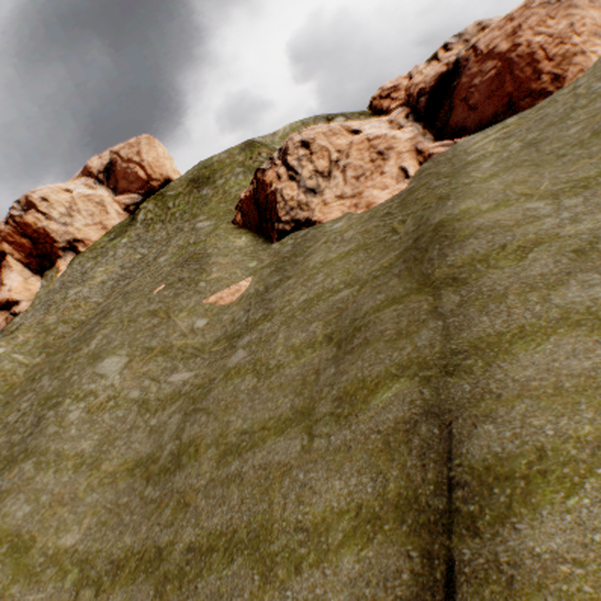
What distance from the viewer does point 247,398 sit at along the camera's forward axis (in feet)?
48.2

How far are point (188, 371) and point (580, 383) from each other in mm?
14950

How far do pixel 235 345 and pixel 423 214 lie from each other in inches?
333

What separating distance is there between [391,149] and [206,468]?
20.9 m

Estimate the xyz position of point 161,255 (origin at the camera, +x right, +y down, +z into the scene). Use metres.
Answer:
(-11.86, -3.87, 39.44)

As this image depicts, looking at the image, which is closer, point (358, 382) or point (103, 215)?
point (358, 382)

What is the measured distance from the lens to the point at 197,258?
3147 centimetres

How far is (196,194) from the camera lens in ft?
160

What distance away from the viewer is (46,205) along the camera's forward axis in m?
56.1

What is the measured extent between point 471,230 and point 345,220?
11724mm

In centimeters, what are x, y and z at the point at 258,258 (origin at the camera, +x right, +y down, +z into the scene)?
(-267, -259, 2879)

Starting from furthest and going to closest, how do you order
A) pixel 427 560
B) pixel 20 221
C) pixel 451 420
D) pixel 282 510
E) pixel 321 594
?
pixel 20 221
pixel 282 510
pixel 451 420
pixel 321 594
pixel 427 560

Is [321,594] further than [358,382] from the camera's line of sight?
No

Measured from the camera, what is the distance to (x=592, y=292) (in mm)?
9621

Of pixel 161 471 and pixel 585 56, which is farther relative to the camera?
pixel 585 56

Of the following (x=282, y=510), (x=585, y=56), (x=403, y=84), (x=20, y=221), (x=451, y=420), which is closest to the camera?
(x=451, y=420)

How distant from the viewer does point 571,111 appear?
1907cm

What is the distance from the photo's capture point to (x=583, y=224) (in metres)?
11.9

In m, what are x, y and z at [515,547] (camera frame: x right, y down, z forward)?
(2.40, 2.81, 6.15)

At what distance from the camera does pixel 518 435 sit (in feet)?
24.8

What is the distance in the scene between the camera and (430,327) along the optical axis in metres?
11.5

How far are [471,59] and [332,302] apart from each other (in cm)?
1899

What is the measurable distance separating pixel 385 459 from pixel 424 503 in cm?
140
